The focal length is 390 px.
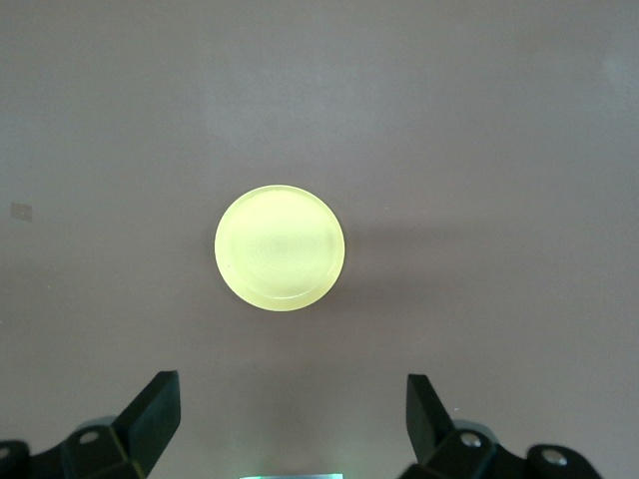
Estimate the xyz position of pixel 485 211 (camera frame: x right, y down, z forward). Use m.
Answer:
(0.238, -0.044, 0.559)

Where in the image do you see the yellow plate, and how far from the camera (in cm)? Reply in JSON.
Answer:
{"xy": [281, 248], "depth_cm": 56.5}

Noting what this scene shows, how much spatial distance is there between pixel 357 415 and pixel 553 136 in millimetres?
516

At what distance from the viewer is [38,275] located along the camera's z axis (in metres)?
0.578

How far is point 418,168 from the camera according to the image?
0.547 metres

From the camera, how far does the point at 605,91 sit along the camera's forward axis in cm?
52.5

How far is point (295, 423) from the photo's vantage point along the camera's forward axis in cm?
63.1

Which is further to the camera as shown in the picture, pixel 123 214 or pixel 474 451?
pixel 123 214

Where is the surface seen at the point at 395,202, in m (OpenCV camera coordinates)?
(0.106, -0.056, 0.556)

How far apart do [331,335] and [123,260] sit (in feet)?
1.096

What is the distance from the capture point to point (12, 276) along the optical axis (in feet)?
1.895

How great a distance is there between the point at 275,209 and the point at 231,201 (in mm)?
65

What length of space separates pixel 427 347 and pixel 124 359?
47.9 centimetres

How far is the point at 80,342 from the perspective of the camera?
0.601 meters

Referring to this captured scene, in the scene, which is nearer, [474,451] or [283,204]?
[474,451]

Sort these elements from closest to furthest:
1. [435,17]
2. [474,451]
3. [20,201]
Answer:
1. [474,451]
2. [435,17]
3. [20,201]

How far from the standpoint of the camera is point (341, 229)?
0.565 m

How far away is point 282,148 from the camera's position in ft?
1.772
